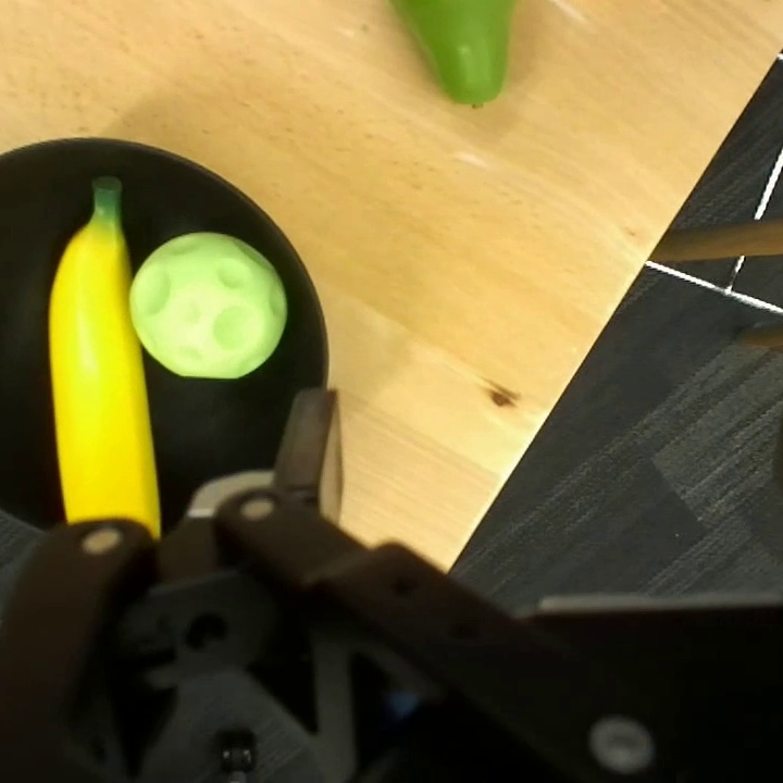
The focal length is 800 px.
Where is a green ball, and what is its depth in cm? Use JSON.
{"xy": [209, 306], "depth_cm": 32.9}
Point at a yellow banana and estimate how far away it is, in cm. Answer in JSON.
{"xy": [92, 340], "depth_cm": 34.7}
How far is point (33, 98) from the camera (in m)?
0.365
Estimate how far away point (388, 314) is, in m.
0.401
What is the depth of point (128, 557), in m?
0.100
